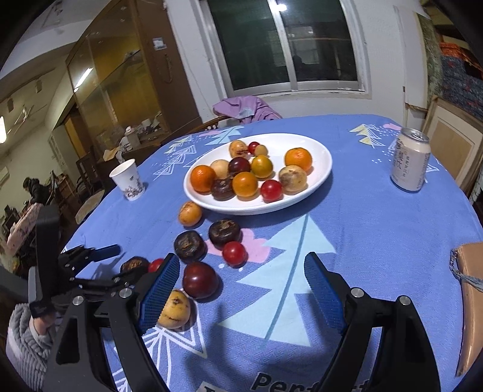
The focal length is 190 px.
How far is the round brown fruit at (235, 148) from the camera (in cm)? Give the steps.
Real span ≈ 3.9 cm
Opposite edges: (228, 148), (247, 148)
Apparent span = 247 - 228 = 19 px
Distance from the camera = focal length · real span / apparent span = 190 · 3.9 / 19 = 39.0 cm
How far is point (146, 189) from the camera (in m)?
0.424
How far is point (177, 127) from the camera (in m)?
1.221
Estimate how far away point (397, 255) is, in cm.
15.1
